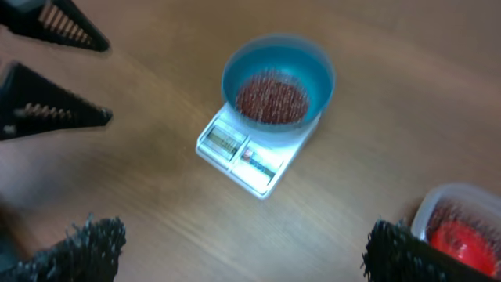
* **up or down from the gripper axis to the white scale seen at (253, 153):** Down
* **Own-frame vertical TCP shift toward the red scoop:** Down
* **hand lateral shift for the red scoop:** 27.1cm right
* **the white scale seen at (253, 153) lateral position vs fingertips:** 0.6cm right
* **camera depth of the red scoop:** 32.9cm
